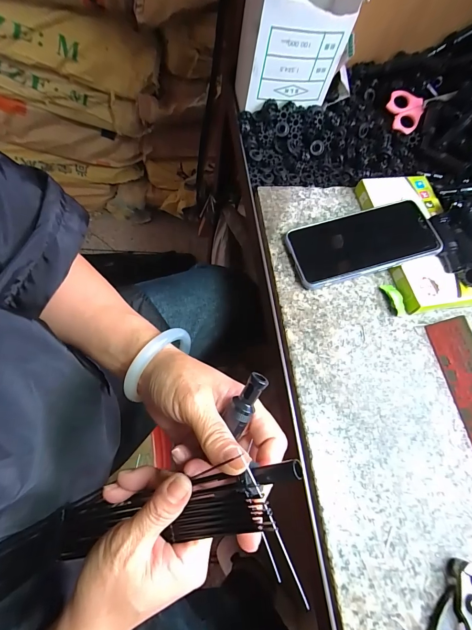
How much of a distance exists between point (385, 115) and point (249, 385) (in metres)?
0.477

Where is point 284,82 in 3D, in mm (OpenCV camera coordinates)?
(64, -308, 413)

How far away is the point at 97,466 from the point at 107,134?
1.065 m

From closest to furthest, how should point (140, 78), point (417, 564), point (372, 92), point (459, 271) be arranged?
point (417, 564) → point (459, 271) → point (372, 92) → point (140, 78)

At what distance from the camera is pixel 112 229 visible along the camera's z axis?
4.244 ft

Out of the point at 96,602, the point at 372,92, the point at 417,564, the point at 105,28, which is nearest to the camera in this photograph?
the point at 96,602

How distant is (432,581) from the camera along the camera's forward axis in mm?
242

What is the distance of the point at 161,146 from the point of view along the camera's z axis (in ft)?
3.584

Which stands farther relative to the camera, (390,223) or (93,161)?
(93,161)

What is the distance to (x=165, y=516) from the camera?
19.1 cm

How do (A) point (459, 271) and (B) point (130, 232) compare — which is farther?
(B) point (130, 232)

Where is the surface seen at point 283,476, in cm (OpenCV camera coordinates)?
(2.6, 9.0, 17.4)

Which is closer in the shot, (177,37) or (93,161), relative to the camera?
(177,37)

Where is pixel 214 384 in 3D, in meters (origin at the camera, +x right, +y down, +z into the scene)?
(-0.015, 0.049, 0.218)

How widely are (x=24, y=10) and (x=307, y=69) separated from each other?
28.99 inches

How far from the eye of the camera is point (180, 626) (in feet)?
1.135

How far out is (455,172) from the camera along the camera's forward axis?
1.350ft

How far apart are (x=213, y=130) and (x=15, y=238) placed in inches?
38.17

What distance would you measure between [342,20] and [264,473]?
0.479 metres

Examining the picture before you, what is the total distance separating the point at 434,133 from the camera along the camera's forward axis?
440mm

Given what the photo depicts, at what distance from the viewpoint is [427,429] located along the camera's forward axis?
0.290 metres

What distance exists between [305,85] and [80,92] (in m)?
0.765

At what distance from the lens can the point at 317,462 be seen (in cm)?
26.5
